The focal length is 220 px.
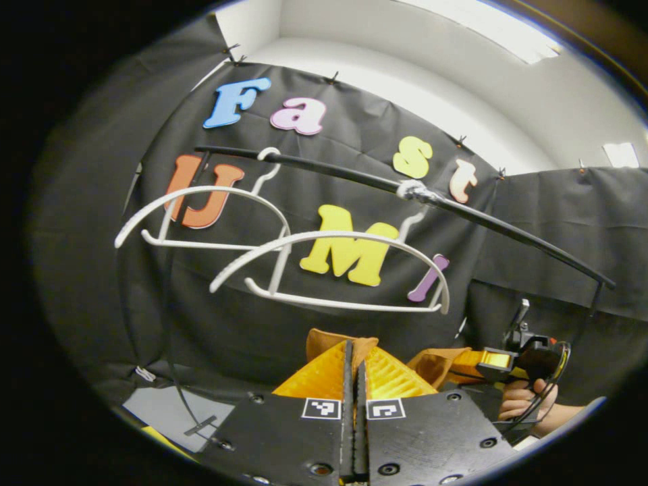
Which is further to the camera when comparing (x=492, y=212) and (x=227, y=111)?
(x=492, y=212)

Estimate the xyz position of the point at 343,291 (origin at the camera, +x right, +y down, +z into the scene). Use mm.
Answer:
(72, 208, 798)

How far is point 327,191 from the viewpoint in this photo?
0.765 meters

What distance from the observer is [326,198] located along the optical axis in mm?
765

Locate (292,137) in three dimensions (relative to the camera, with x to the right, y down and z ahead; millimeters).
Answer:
(-135, -459, 739)

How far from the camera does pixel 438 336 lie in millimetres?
889

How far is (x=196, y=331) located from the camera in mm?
719

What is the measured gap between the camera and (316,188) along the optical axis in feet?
2.488

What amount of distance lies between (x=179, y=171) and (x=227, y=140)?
0.751 feet

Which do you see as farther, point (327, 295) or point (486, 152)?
point (486, 152)

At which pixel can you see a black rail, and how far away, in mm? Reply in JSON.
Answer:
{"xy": [465, 212], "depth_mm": 213}

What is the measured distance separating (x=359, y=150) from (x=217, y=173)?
557mm

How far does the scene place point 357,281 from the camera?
31.23 inches

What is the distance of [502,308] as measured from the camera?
0.647 m

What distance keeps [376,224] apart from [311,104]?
2.113ft

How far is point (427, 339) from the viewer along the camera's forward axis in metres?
0.887

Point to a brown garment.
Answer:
(330,339)

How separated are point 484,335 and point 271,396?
1052 mm
